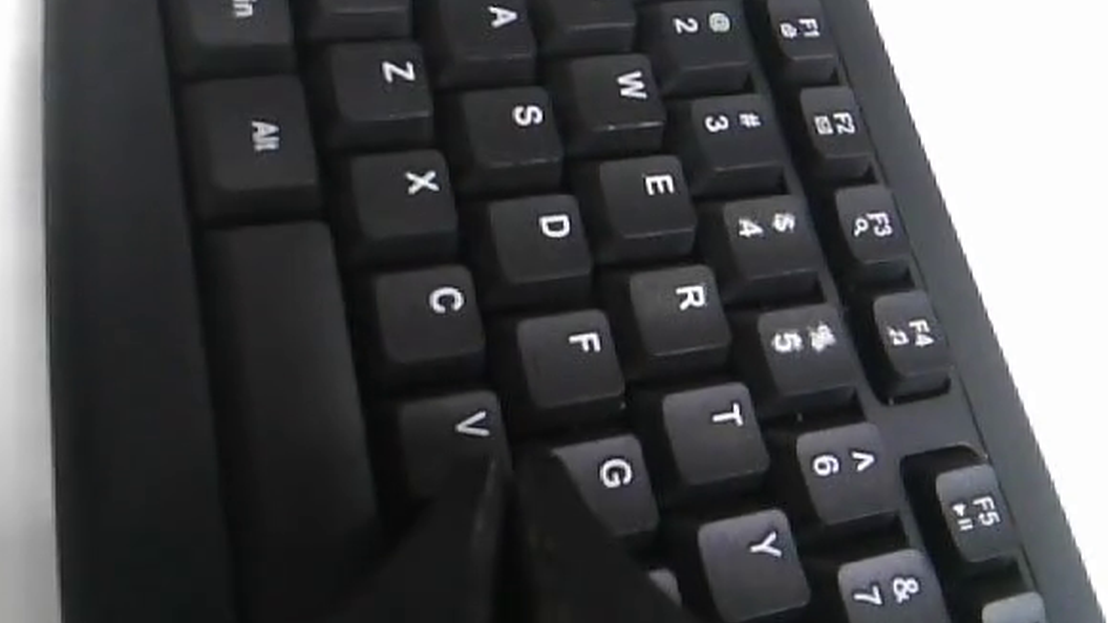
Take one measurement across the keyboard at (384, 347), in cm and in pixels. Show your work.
Actual size ≈ 14.7 cm
Edge pixels: (52, 347), (996, 347)
Apparent size = 996 - 52 = 944 px
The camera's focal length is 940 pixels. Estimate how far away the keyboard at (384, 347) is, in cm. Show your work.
Depth = focal length × actual size / apparent size = 940 × 14.7 / 944 = 14.6 cm
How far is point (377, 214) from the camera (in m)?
0.138
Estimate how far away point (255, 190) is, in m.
0.136
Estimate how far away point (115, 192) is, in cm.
13.5
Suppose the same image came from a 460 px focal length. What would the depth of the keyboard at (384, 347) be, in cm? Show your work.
Depth = focal length × actual size / apparent size = 460 × 14.7 / 944 = 7.2 cm
